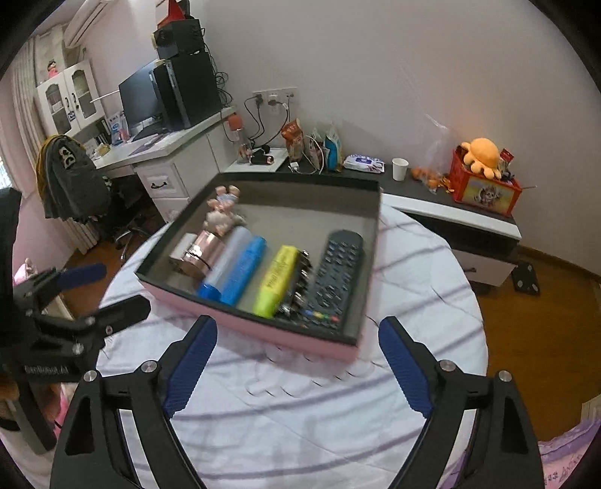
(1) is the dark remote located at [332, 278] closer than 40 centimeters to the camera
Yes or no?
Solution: Yes
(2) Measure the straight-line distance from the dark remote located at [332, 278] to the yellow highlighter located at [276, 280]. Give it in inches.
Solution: Roughly 2.5 inches.
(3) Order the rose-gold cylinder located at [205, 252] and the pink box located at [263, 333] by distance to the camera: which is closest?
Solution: That would be the pink box.
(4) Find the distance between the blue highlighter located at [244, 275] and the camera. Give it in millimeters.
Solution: It's roughly 278 millimeters from the lens.
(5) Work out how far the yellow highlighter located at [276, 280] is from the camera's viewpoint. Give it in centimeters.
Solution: 26.3 centimeters or so.
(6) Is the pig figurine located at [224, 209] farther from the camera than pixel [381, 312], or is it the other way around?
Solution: The pig figurine located at [224, 209] is the farther one.
